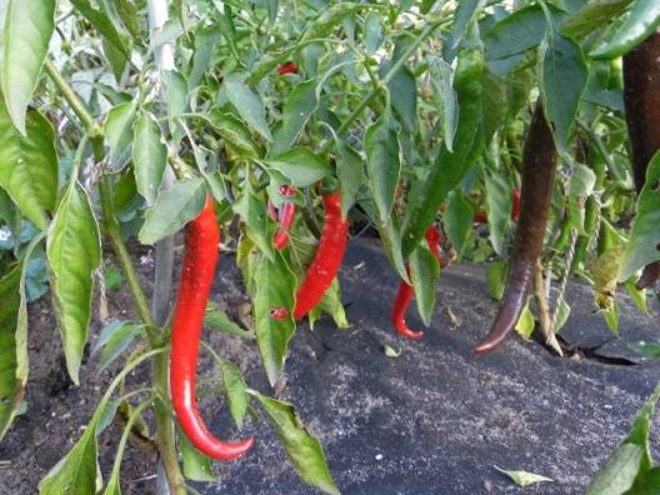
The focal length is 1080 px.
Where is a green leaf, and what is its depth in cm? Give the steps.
Location: (74, 271)
Edge pixels: (74, 181), (74, 381)
Span in pixels = 381 − 181 = 200 px
Real span ≈ 12.4 cm
Distance = focal length × real span ÷ span in pixels = 1080 × 12.4 ÷ 200 = 67.0 cm
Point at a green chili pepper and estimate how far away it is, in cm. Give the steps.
Location: (459, 154)
Edge pixels: (409, 254), (484, 54)
Span in pixels = √((484 − 409)² + (254 − 54)²) = 214 px
Real span ≈ 13.8 cm
Distance = focal length × real span ÷ span in pixels = 1080 × 13.8 ÷ 214 = 69.6 cm
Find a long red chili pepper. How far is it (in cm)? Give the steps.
Location: (190, 333)
Edge pixels: (203, 453), (208, 195)
Span in pixels = √((208 − 203)² + (453 − 195)²) = 258 px
Real span ≈ 18.4 cm
Distance = focal length × real span ÷ span in pixels = 1080 × 18.4 ÷ 258 = 77.0 cm
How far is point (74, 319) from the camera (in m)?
0.66
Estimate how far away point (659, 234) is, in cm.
60.8
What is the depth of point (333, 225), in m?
0.91
